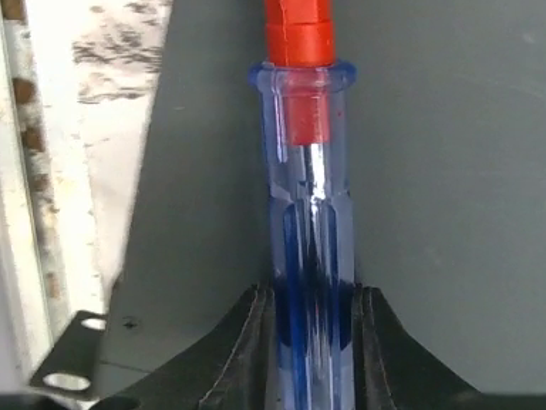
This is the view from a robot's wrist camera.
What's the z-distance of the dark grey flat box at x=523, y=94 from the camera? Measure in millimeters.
133 millimeters
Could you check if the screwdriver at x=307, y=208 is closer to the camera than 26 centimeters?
yes
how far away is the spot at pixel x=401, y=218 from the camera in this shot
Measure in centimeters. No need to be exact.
15 centimeters
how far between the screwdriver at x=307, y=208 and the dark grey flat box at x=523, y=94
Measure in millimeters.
61 millimeters
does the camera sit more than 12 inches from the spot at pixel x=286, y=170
no
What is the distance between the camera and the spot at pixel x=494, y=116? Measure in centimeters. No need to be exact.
13 centimeters
